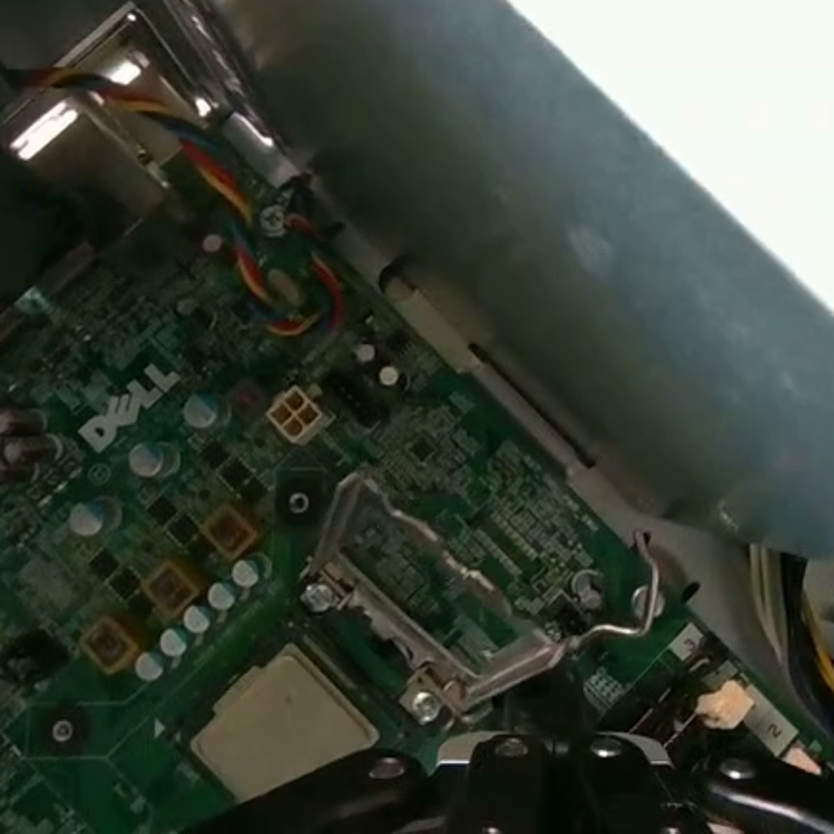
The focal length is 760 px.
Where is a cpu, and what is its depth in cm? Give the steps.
Position in the image: (282, 720)
Opposite edges: (227, 786), (334, 685)
Apparent size = sqrt((334 - 227)**2 + (786 - 685)**2) = 147 px
Actual size ~ 3.3 cm
Distance = focal length * actual size / apparent size = 760 * 3.3 / 147 = 17.1 cm
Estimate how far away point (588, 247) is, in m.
0.08
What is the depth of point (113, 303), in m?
0.19
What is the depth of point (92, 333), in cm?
18.8
